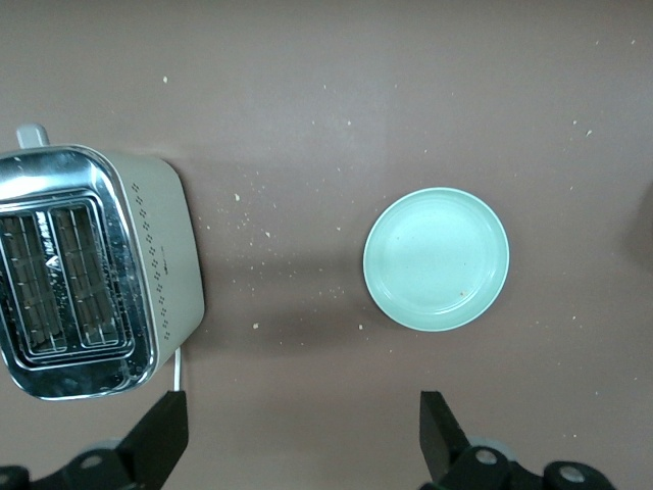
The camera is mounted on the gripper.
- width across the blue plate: 19.9 cm
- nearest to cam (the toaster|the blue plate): the toaster
